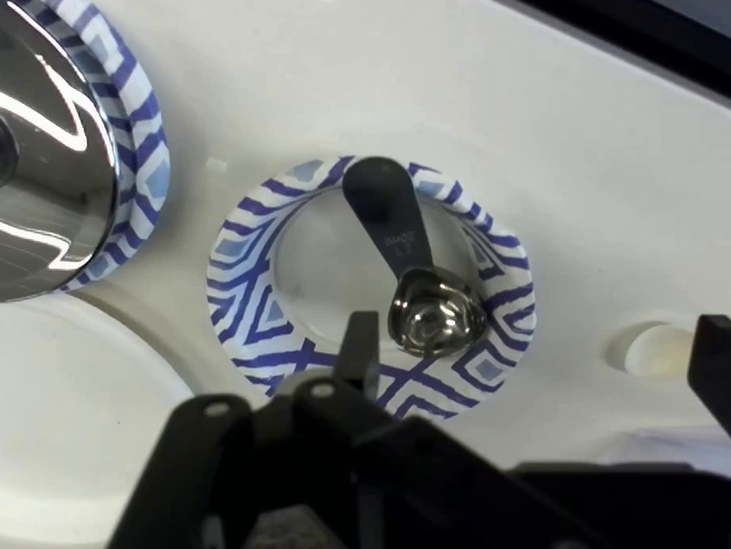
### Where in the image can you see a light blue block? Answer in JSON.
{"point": null}

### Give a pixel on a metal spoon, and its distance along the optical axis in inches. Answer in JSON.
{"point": [413, 258], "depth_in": 10.1}

